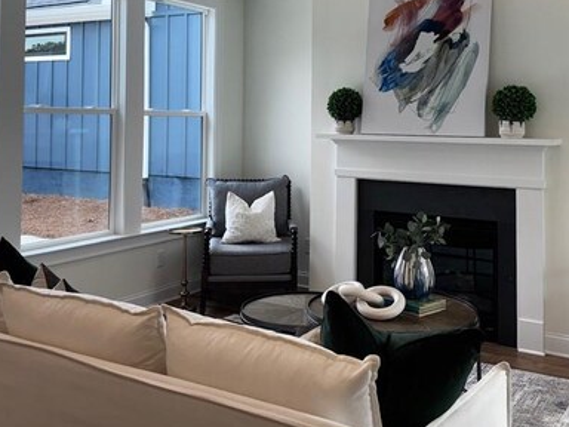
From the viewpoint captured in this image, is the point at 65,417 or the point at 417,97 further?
the point at 417,97

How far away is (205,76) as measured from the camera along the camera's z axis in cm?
575

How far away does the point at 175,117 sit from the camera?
217 inches

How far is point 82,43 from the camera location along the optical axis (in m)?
4.73

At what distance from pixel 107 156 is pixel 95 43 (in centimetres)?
82

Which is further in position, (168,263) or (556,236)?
(168,263)

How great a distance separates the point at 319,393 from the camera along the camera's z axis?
1526 mm

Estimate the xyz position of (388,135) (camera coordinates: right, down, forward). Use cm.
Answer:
(72, -54, 460)

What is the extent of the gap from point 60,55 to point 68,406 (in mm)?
3286

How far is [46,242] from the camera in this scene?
458 cm

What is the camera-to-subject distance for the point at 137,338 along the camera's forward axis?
187 cm

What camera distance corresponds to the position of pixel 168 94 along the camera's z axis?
5431 millimetres

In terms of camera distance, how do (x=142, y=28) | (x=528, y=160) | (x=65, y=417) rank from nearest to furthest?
(x=65, y=417) < (x=528, y=160) < (x=142, y=28)

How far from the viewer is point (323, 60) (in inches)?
195

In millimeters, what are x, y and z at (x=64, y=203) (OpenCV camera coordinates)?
(-1517, -72, 4733)

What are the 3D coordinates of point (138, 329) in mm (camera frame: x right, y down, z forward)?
(-394, 312, 1877)

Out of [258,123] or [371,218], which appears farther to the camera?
[258,123]

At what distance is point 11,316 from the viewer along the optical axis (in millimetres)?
2127

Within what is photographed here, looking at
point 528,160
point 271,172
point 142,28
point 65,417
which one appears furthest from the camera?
point 271,172

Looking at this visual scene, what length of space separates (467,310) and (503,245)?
3.62 feet

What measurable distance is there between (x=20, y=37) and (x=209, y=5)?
72.1 inches

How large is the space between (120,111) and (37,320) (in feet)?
10.3

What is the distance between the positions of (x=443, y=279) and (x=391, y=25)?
1790mm
